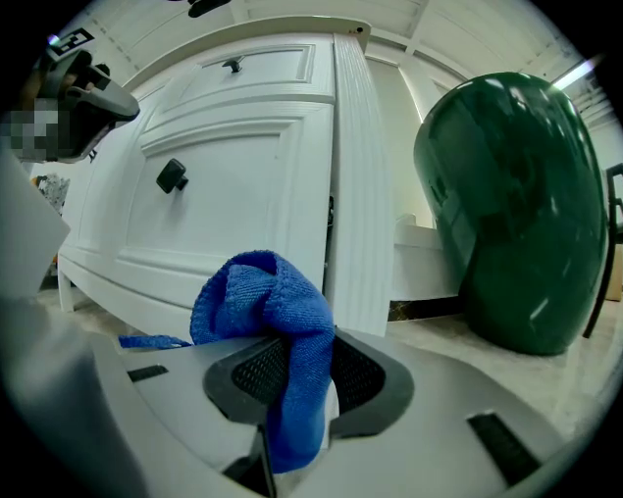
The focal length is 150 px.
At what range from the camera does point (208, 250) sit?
116mm

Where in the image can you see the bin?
(507,204)

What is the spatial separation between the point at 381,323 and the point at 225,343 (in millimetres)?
119

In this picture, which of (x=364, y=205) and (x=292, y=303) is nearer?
(x=292, y=303)

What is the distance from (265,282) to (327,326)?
0.045 metres

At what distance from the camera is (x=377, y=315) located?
0.113 metres

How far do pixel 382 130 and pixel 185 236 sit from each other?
0.222m

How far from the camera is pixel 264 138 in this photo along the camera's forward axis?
12.2 centimetres

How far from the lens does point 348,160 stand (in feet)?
0.387

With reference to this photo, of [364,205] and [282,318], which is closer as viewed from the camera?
[282,318]

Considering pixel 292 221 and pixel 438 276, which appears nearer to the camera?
pixel 292 221

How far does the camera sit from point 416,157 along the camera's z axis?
453 millimetres

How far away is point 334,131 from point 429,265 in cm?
73.9

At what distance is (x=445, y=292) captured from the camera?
0.585 m

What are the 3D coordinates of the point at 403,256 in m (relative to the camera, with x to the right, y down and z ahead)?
(0.407, 0.030, 0.590)

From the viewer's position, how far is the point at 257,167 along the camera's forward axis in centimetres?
12.1

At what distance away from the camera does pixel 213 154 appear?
0.396 feet

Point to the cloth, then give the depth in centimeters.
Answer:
(269, 302), 7.5 centimeters

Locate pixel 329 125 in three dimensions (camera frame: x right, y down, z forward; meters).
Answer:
(0.017, -0.120, 0.120)
